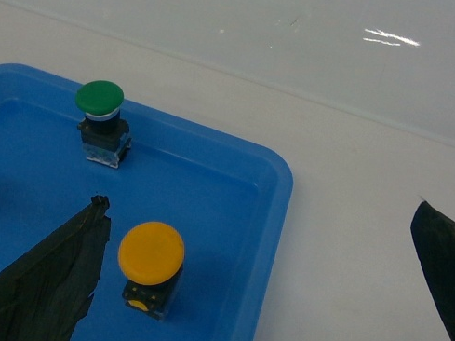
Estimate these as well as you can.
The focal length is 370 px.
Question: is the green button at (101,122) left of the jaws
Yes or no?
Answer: Yes.

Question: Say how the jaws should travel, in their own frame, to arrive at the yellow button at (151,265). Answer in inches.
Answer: 2.0 inches left, 3.9 inches down and 2.6 inches forward.

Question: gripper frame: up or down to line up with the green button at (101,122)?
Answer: Down.

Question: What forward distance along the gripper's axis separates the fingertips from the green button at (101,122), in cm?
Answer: Roughly 18.7 centimetres.

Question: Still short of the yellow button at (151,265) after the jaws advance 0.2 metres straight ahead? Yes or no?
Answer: No.

